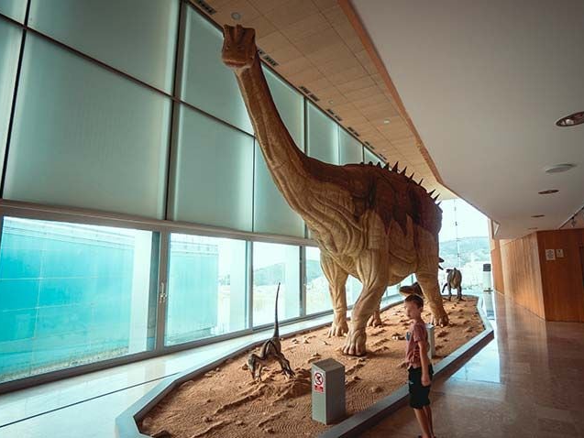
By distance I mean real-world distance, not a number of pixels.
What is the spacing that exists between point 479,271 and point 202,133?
64.0 ft

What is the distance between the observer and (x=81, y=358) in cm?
451

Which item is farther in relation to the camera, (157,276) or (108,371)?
(157,276)

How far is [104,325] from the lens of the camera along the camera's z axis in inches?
190

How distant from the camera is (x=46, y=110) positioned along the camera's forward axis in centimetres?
435

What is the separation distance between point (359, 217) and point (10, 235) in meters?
3.96

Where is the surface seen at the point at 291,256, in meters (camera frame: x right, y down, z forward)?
(0.00, 0.92, 8.63)

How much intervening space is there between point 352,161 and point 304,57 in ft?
18.5

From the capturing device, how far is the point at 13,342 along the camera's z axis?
13.1 ft

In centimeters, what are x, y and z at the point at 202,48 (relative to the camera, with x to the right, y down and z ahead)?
(-164, -315, 652)

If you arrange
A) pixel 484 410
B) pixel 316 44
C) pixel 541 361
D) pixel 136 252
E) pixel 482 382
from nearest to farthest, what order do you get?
pixel 484 410
pixel 482 382
pixel 541 361
pixel 136 252
pixel 316 44

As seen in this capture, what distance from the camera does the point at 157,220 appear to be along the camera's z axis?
5342 millimetres

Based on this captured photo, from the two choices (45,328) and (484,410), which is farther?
(45,328)

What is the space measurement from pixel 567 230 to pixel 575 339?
358 cm

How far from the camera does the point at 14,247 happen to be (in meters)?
4.11

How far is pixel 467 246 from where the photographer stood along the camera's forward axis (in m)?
20.0

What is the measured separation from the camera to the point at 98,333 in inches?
187

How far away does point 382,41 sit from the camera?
1.66 m

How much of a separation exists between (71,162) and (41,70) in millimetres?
1116

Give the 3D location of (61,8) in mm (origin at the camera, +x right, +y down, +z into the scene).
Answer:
(-2932, -2696, 4641)

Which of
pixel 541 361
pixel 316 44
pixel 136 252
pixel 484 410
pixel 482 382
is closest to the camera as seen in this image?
pixel 484 410

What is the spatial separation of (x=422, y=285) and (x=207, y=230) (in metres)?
3.87
